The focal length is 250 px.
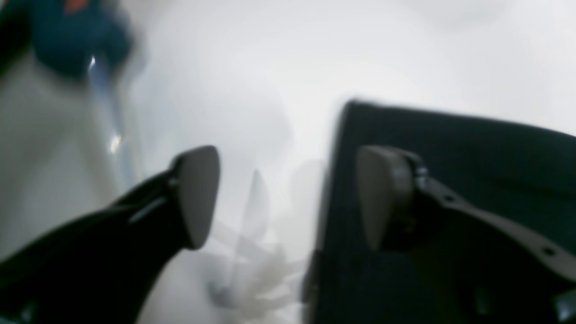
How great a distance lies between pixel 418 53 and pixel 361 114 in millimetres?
54

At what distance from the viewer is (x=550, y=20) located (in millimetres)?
152

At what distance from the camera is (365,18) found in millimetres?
162

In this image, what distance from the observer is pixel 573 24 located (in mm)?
151

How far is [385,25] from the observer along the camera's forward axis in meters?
0.161

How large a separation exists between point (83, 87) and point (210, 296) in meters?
0.184

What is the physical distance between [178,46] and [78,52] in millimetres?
70

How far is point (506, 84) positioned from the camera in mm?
154

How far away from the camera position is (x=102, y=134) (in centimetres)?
18.2

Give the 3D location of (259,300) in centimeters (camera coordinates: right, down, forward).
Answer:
(-2.3, 9.6, 17.2)

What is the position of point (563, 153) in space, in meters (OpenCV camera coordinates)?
(0.172, -0.007, 0.152)

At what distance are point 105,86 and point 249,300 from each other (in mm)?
190

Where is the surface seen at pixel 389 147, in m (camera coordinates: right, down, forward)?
(0.064, -0.011, 0.161)

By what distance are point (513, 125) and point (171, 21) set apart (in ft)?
0.795

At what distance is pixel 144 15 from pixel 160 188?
16.9 cm

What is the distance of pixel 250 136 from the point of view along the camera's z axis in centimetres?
17.0

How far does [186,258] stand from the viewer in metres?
0.177

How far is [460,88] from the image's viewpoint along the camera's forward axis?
157mm
